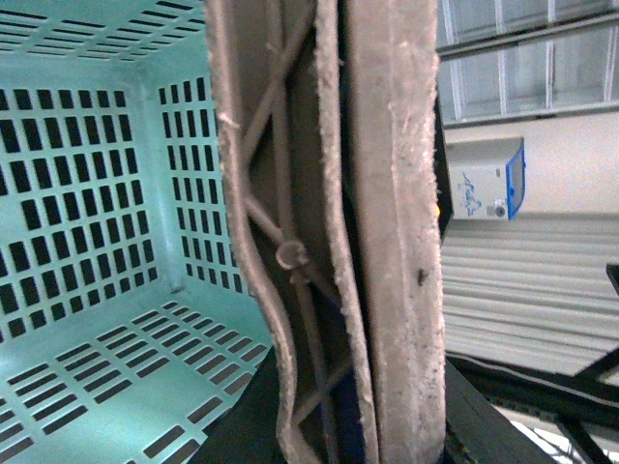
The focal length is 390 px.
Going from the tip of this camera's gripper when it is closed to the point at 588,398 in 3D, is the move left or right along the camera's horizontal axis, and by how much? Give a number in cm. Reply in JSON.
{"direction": "right", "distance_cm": 53.6}

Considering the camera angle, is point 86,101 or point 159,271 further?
point 159,271

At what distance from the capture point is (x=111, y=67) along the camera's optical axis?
0.29 meters

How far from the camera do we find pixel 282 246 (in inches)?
2.95

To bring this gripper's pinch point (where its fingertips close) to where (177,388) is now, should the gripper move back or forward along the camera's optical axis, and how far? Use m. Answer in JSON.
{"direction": "forward", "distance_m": 0.162}

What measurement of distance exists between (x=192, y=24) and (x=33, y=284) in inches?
8.56

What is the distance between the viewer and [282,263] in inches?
2.96

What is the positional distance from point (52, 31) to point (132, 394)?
9.01 inches

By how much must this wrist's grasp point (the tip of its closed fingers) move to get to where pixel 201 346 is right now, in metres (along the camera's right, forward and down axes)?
(-0.093, 0.199, 0.065)

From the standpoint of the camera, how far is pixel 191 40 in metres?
0.27

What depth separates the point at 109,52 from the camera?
10.66 inches

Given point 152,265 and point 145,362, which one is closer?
point 145,362

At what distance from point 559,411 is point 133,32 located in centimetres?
93.1

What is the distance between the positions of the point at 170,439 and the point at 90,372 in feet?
0.30

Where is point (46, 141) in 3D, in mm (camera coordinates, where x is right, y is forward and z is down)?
(-189, 275, -68)

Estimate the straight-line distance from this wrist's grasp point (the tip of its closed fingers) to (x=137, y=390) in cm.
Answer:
22.1

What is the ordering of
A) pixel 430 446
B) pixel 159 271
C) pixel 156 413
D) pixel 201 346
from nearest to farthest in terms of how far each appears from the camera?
pixel 430 446
pixel 156 413
pixel 201 346
pixel 159 271

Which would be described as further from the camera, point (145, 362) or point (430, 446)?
point (145, 362)

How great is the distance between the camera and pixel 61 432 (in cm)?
23.0

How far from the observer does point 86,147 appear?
0.972 feet

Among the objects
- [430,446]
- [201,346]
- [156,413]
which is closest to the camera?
[430,446]

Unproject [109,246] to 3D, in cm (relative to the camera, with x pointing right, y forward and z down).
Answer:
(-16.7, 32.1, 0.9)

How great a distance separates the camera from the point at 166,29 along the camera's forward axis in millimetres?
246

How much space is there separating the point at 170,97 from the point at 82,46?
0.07 meters

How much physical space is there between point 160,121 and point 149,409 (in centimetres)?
22.0

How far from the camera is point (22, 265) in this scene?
0.902 ft

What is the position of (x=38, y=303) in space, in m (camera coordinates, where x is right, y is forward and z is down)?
(-0.202, 0.285, 0.050)
